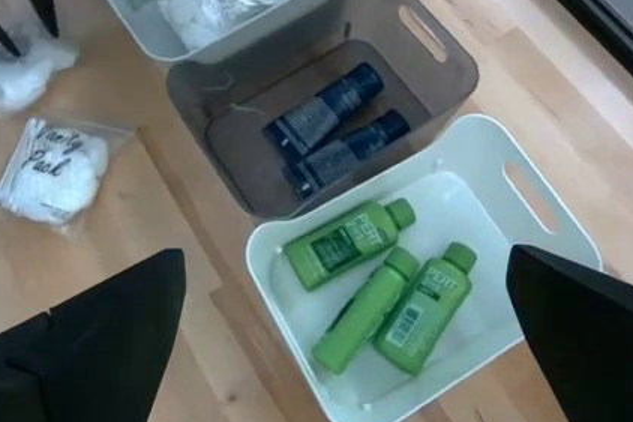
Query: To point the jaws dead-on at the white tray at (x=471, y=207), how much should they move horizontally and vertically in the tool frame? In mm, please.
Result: 118 mm to the right; 95 mm down
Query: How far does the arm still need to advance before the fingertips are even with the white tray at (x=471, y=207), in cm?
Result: About 26.8 cm
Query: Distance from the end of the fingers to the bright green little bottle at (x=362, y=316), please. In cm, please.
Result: About 23.1 cm
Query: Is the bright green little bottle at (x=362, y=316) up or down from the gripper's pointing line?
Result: Down
